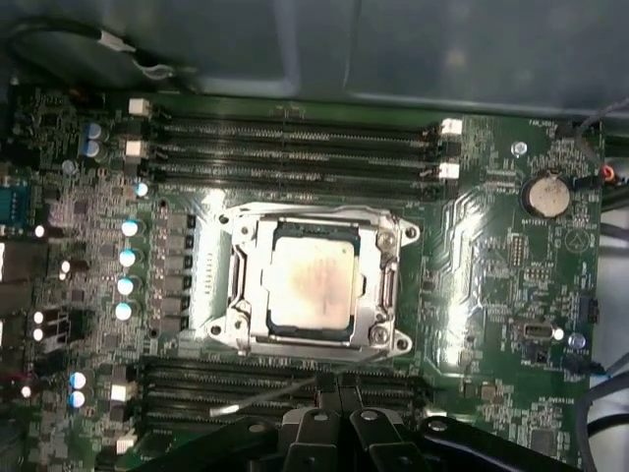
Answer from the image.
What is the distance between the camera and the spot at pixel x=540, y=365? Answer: Roughly 19.5cm from the viewpoint.
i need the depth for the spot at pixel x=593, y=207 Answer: That's 19.6cm.
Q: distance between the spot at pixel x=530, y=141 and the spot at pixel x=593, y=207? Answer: Just about 4.7cm.
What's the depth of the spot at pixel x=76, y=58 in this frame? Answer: I'd estimate 16.9cm.
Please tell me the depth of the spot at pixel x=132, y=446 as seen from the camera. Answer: That's 17.9cm.
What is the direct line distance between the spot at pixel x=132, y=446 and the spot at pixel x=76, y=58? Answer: About 17.7cm apart.
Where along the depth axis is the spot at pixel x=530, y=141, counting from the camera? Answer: Maybe 19.7cm.
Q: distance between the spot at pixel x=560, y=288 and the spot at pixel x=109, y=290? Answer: Roughly 22.9cm.
